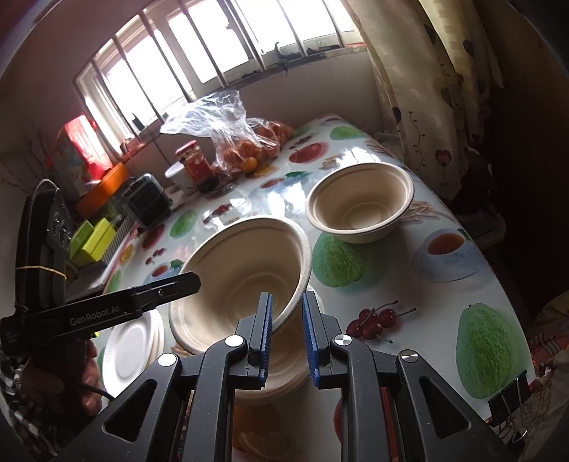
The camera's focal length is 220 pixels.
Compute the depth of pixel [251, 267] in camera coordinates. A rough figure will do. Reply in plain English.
The camera depth at pixel [251, 267] is 8 inches.

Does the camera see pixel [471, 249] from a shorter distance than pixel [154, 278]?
yep

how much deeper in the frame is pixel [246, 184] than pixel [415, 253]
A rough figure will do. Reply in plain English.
Pixel [246, 184] sits deeper in the scene than pixel [415, 253], by 11 inches.

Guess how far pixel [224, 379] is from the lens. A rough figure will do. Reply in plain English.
Along the camera's viewing axis, pixel [224, 379] is 2 inches out.

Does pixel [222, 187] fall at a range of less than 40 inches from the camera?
yep

